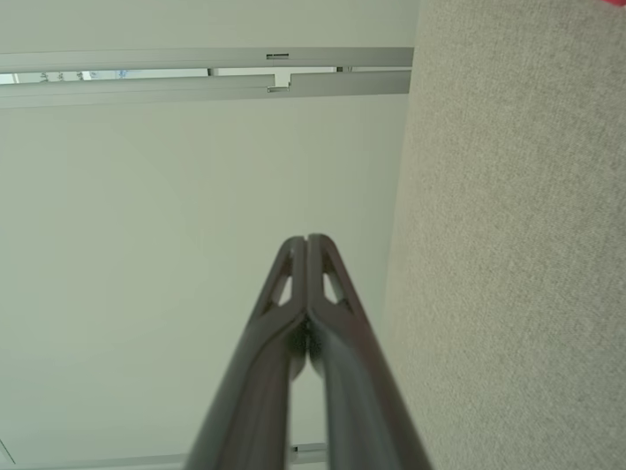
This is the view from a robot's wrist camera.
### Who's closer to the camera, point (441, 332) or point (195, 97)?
Point (441, 332) is nearer.

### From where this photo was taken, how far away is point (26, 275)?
Depth: 86.1 cm.

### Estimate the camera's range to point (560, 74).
19.2 cm, roughly.

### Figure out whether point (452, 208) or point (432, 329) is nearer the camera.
Point (452, 208) is nearer.

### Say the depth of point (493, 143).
Maybe 25.1 cm.

